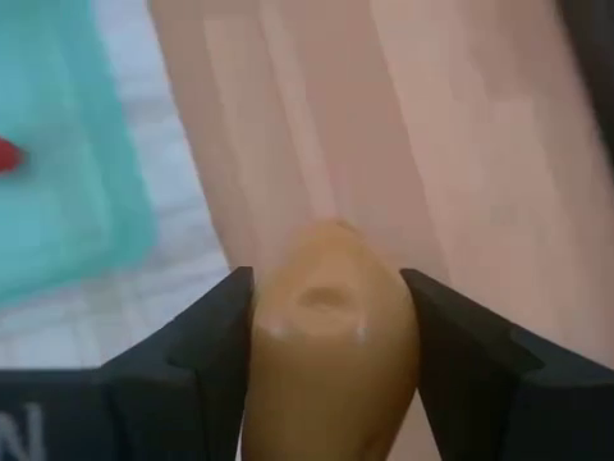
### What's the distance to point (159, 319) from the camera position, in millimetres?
About 209mm.

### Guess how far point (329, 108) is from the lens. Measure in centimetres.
About 22.8cm.

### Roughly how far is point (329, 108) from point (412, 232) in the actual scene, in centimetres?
About 8.1cm.

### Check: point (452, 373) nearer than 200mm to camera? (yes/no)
Yes.

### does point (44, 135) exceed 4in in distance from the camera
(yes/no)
Yes.

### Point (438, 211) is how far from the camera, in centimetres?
About 22.5cm.

